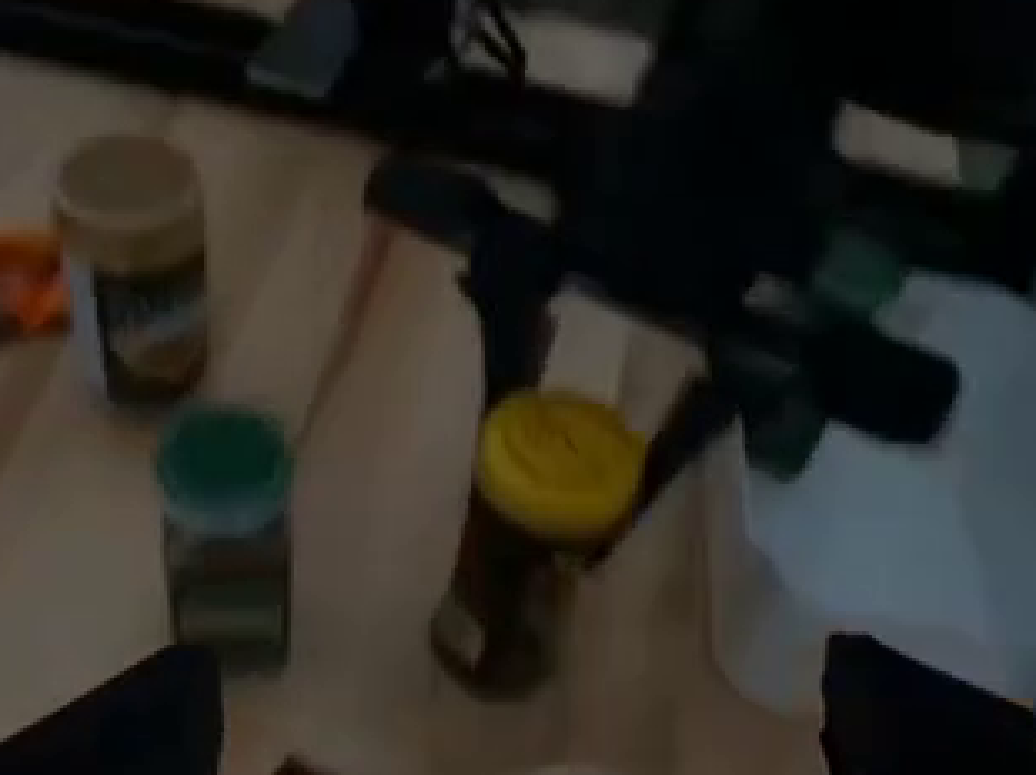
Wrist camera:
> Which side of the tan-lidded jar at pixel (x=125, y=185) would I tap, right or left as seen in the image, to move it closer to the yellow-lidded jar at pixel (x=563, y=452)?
Left.
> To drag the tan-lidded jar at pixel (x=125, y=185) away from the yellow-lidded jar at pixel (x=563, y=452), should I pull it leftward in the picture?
Yes.
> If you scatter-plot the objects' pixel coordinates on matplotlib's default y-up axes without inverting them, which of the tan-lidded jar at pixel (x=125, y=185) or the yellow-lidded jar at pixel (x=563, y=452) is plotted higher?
The yellow-lidded jar.
